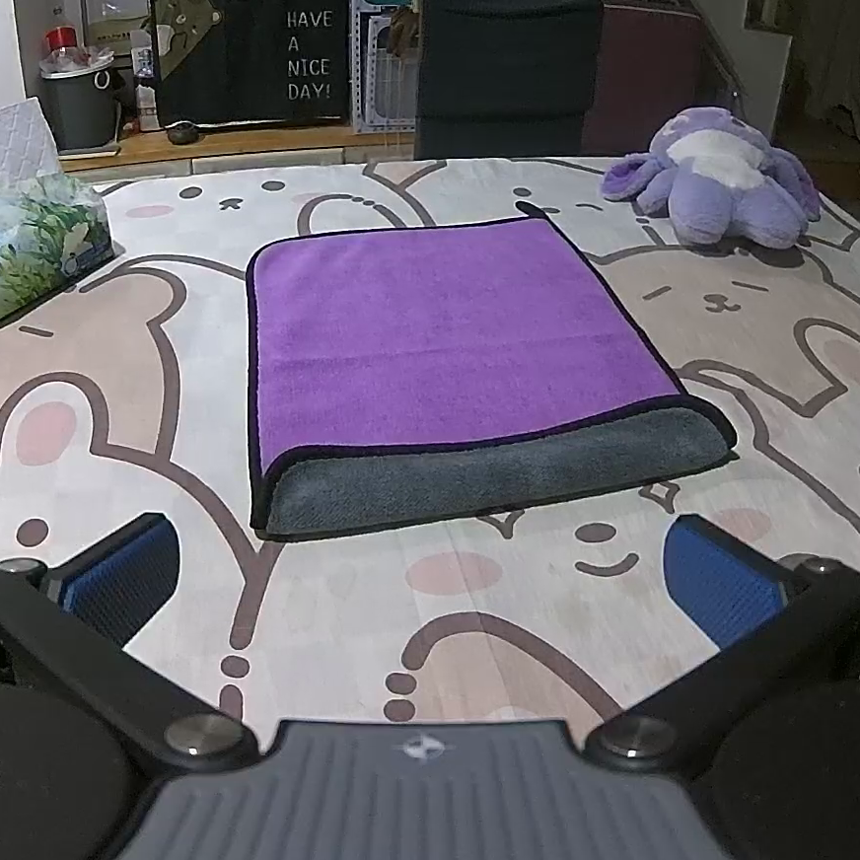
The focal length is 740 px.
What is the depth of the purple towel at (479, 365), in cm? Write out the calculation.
Actual size: about 29.4 cm
Opposite edges: (249, 393), (650, 345)
Size in pixels = sqrt((650 - 249)^2 + (393 - 345)^2) = 404 px
Distance from the camera = focal length * actual size / size in pixels = 740 * 29.4 / 404 = 53.9 cm
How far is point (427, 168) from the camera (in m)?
0.800
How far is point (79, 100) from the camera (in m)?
2.050
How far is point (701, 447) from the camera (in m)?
0.437
